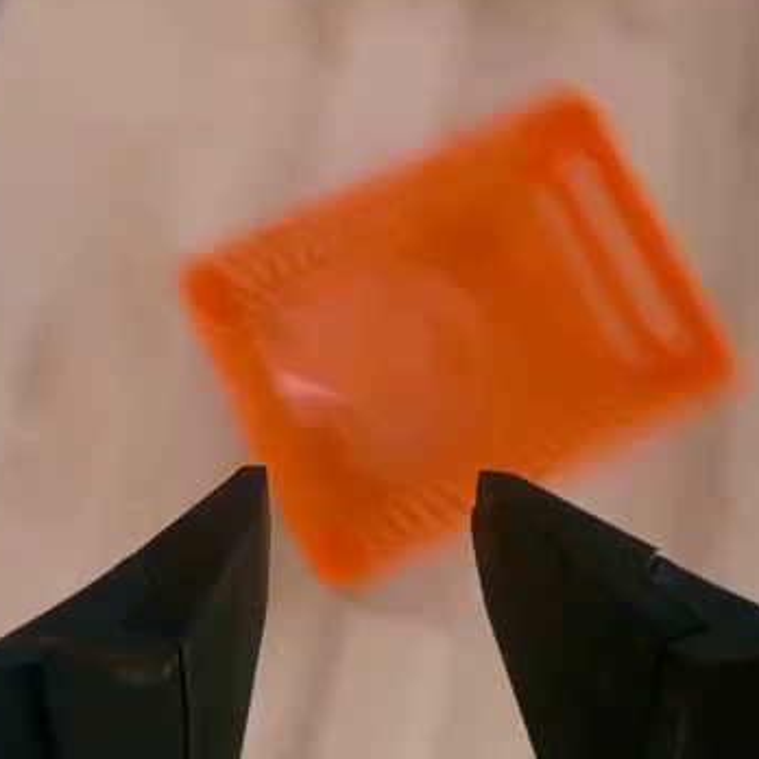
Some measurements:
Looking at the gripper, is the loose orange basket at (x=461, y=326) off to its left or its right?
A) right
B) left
A) right
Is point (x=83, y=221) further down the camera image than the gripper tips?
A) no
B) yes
A) no
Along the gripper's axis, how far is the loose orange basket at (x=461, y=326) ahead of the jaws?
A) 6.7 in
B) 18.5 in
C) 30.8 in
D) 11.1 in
A) 6.7 in
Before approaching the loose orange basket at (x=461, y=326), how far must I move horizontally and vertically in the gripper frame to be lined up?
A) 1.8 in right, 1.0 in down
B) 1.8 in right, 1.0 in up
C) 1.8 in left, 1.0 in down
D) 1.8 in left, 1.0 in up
A) 1.8 in right, 1.0 in down
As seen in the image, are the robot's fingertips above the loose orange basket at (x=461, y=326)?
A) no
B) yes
A) no
